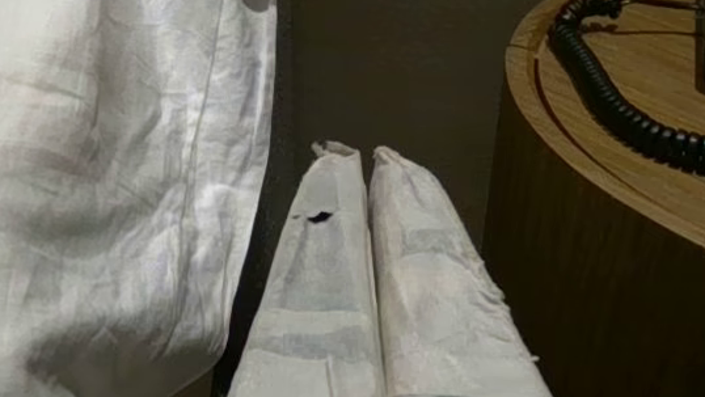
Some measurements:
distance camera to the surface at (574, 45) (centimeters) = 49.9
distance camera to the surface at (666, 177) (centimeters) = 41.0
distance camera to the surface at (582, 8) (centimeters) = 53.4
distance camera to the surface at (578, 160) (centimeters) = 41.4
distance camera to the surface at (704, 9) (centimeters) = 50.4
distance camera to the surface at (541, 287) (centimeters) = 45.4
